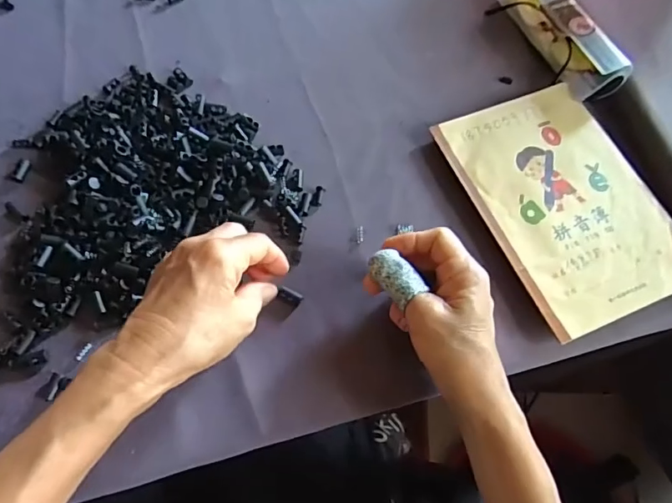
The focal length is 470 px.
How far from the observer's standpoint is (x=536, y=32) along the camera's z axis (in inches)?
18.89

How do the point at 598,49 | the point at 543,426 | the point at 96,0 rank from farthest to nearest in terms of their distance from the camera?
the point at 543,426
the point at 96,0
the point at 598,49

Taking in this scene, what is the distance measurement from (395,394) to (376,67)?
30.3 cm

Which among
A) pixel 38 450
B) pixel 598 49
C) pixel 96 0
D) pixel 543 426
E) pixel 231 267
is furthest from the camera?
pixel 543 426

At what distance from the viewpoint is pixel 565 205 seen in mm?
393

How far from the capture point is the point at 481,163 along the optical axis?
1.328ft

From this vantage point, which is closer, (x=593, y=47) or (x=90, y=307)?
(x=90, y=307)

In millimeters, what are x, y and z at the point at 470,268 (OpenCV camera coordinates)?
(85, 11, 297)

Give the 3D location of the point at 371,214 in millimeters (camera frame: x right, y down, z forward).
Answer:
(30, -29, 392)

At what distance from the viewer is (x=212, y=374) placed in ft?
1.072

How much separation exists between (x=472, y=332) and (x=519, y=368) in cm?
10.1

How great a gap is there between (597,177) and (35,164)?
46.8 cm

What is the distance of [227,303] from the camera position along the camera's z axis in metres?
0.273

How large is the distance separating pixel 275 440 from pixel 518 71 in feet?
1.314

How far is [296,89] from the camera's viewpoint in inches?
17.37

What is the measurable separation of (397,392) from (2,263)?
0.311 metres

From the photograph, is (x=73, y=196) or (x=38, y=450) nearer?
(x=38, y=450)

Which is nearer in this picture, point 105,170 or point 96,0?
point 105,170

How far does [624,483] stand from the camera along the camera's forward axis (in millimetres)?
605

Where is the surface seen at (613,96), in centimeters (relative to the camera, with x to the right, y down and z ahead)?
(25.7, -14.3, 44.4)

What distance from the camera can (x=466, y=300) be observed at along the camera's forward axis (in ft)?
0.943

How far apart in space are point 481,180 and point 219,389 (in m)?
0.266

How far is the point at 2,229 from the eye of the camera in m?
0.369
